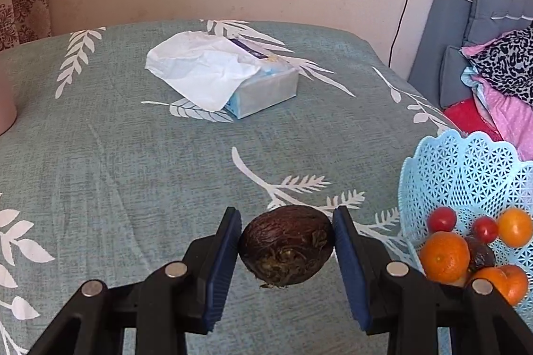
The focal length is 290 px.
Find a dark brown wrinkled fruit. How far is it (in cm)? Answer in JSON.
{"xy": [287, 245], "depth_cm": 10.1}
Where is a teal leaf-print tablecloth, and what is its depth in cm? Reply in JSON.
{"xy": [100, 197], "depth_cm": 20.9}
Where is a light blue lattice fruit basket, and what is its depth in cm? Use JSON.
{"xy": [478, 168], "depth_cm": 26.6}
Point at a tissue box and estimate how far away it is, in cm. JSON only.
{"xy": [238, 76], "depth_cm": 28.7}
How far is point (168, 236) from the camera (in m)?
0.199
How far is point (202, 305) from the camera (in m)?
0.063
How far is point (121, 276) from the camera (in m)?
0.166
